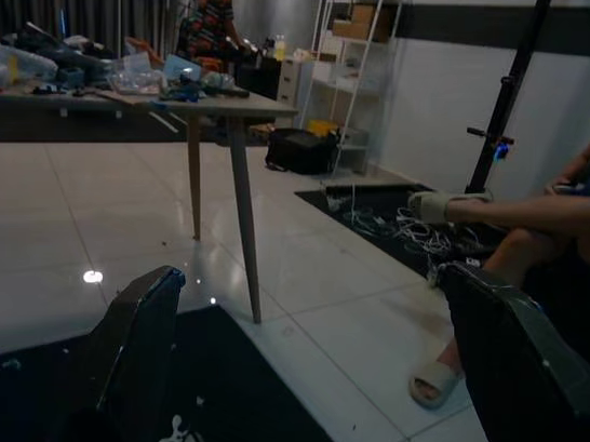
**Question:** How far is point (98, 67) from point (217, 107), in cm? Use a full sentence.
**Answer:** Between point (98, 67) and point (217, 107), the distance is 34.2 cm.

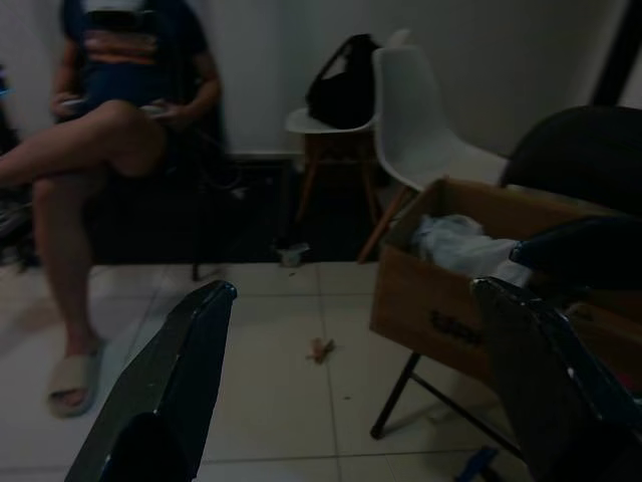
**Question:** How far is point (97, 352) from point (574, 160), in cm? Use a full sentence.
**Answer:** Between point (97, 352) and point (574, 160), the distance is 126.7 cm.

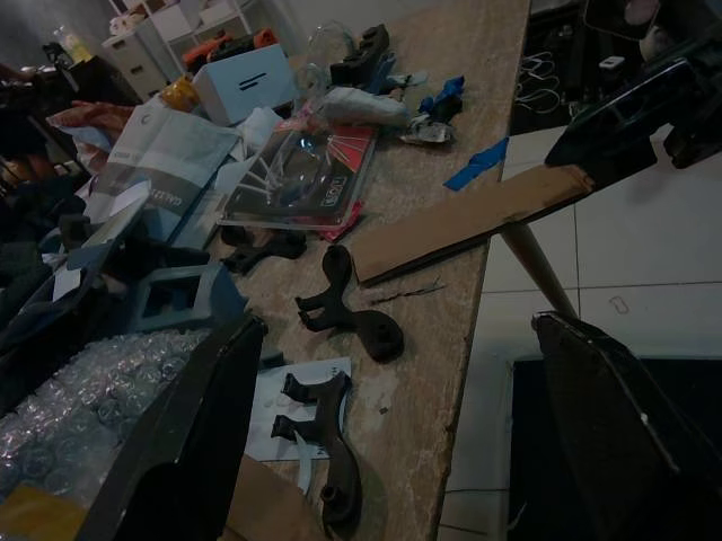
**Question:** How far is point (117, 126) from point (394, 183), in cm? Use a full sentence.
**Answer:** Between point (117, 126) and point (394, 183), the distance is 37.7 cm.

